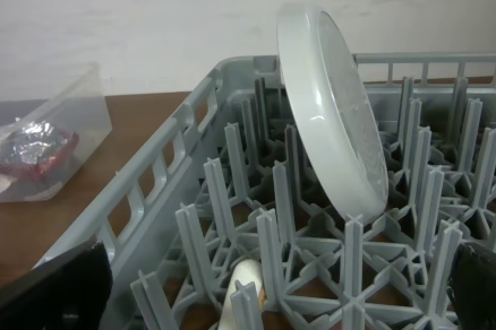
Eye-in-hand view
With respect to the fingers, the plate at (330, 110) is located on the right.
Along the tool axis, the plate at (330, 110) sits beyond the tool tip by 0.13 metres.
